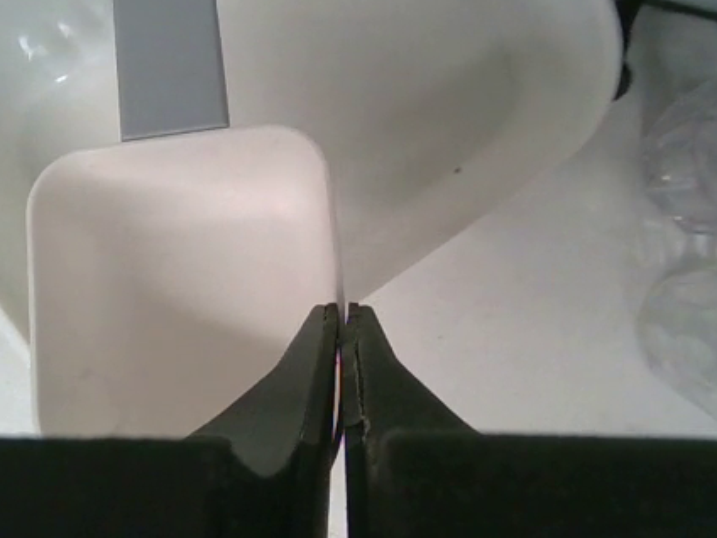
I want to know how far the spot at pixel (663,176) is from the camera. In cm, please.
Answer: 29.2
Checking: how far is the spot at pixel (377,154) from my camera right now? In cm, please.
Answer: 29.2
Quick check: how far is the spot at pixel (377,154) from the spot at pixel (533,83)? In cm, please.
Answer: 7.5
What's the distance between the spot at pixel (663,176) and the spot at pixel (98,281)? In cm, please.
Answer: 24.4
